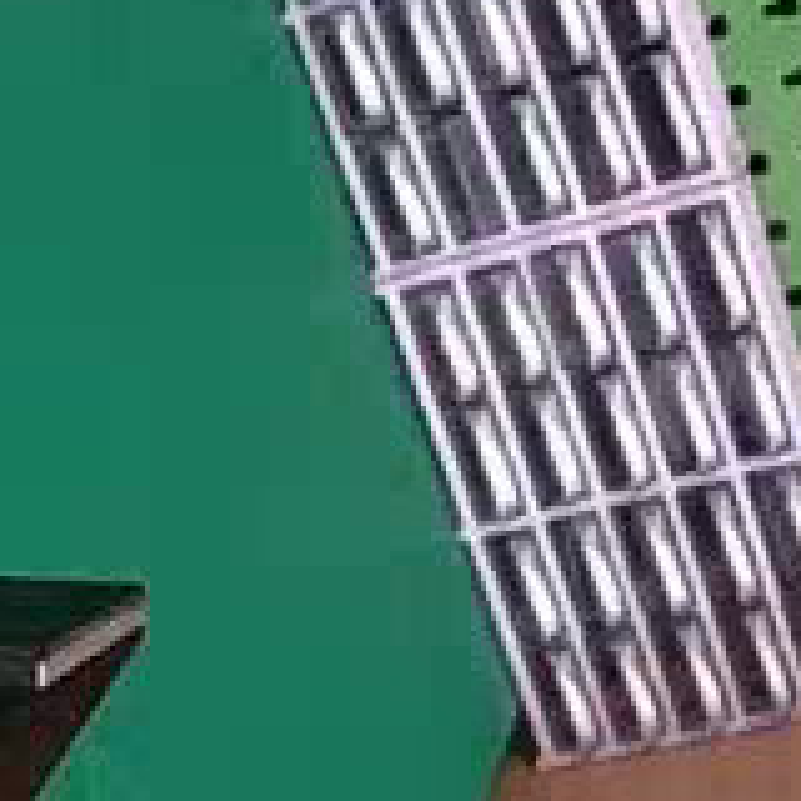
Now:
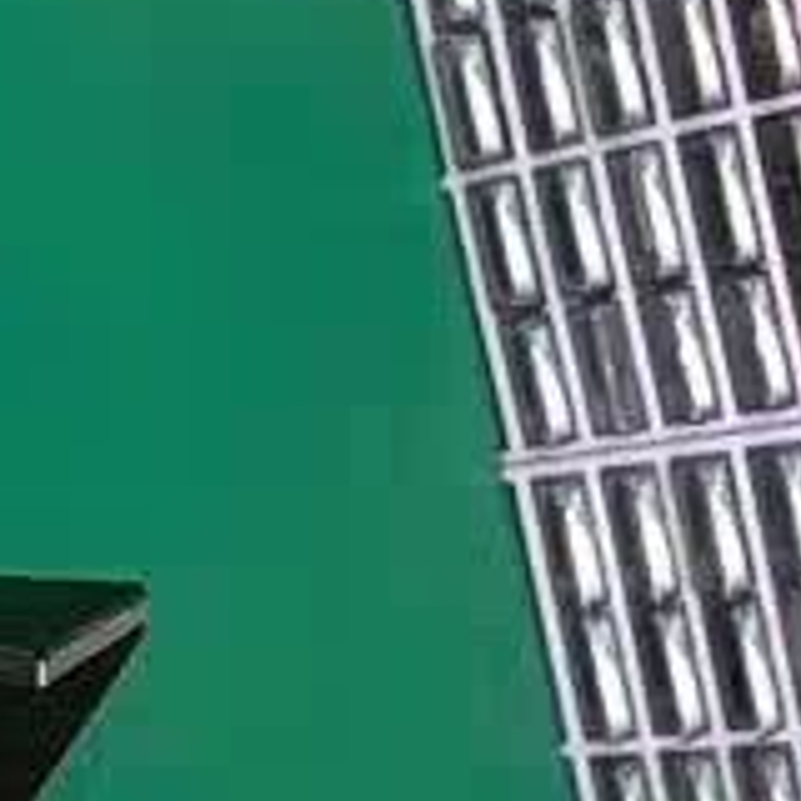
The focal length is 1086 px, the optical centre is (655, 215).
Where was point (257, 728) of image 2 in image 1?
[172, 496]
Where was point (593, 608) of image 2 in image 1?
[471, 400]
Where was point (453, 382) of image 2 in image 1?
[316, 203]
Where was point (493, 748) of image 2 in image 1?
[393, 527]
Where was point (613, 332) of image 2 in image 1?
[464, 143]
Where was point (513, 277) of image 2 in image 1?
[363, 102]
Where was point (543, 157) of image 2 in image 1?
out of view
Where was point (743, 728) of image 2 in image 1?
[619, 487]
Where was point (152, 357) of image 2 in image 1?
[24, 162]
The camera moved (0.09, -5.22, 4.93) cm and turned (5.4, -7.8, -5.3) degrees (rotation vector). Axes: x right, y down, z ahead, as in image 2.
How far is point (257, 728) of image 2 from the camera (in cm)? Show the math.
In image 1: (172, 496)
Lens distortion: small
With the camera's turn undone = (172, 496) rotated by (-5.4, 7.8, 5.3) degrees = (302, 552)
Disparity in y = 552 - 728 = -176 px
Pixels from centre = 552 - 215 = 337 px
Depth = (focal length * move down - pixels from centre * move ahead) / disparity = (1086 * (-5.22) - 337 * 4.93) / (-176) = (-5668.92 - 1661.41) / (-176) = -7330.33 / (-176) = 41.6 cm
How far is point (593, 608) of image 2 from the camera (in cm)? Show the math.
In image 1: (471, 400)
Lens distortion: small
With the camera's turn undone = (471, 400) rotated by (-5.4, 7.8, 5.3) degrees = (597, 493)
Disparity in y = 493 - 608 = -115 px
Pixels from centre = 493 - 215 = 278 px
Depth = (focal length * move down - pixels from centre * move ahead) / disparity = (1086 * (-5.22) - 278 * 4.93) / (-115) = (-5668.92 - 1370.54) / (-115) = -7039.46 / (-115) = 61.2 cm
